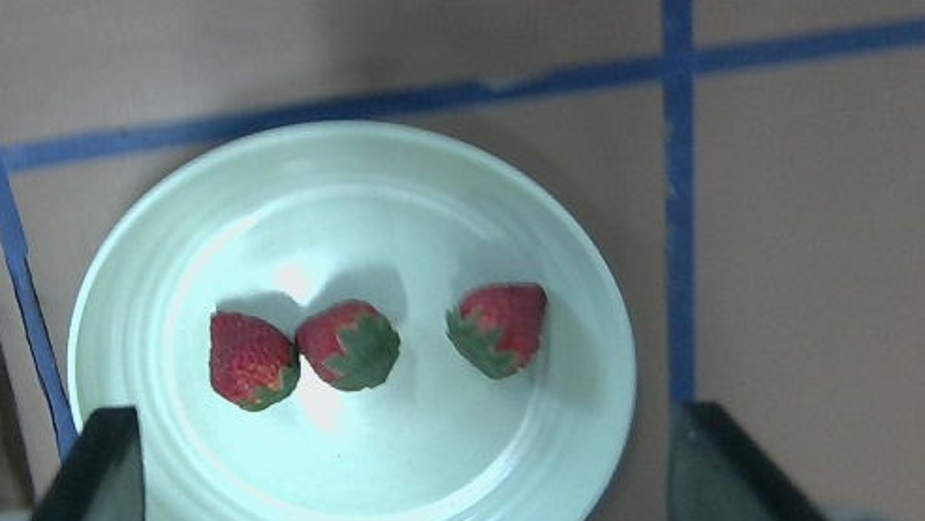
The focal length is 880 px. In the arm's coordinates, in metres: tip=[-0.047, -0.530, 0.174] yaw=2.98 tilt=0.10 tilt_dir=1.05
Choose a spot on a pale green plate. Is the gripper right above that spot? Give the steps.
Pale green plate: pixel (386, 505)
Spot straight below the gripper: (397, 210)
Error right in the picture ≈ -0.005 m
Error up in the picture ≈ -0.121 m
Picture right, in the arm's axes = (cos(yaw), sin(yaw)) = (cos(2.98), sin(2.98)) = (-0.987, 0.161)
Picture up, in the arm's axes = (-sin(yaw), cos(yaw)) = (-0.161, -0.987)
Move = error right * picture right + error up * picture up = -0.005 * (-0.987, 0.161) + (-0.121) * (-0.161, -0.987) = (0.024, 0.119) m
Target = tip + move = (-0.047, -0.530) + (0.024, 0.119) = (-0.023, -0.411) m
Length of the move = sqrt(0.024^2 + 0.119^2) = 0.121 m
Lined up (within 0.02 m)? 0.121 >= 0.02, so no
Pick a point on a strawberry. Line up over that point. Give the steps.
Strawberry: pixel (495, 326)
Spot straight below the gripper: (397, 210)
Error right in the picture ≈ 0.032 m
Error up in the picture ≈ -0.033 m
Picture right, in the arm's axes = (cos(yaw), sin(yaw)) = (cos(2.98), sin(2.98)) = (-0.987, 0.161)
Picture up, in the arm's axes = (-sin(yaw), cos(yaw)) = (-0.161, -0.987)
Move = error right * picture right + error up * picture up = 0.032 * (-0.987, 0.161) + (-0.033) * (-0.161, -0.987) = (-0.026, 0.038) m
Target = tip + move = (-0.047, -0.530) + (-0.026, 0.038) = (-0.073, -0.492) m
Length of the move = sqrt((-0.026)^2 + 0.038^2) = 0.046 m
Already lined up (within 0.02 m)? 0.046 >= 0.02, so no
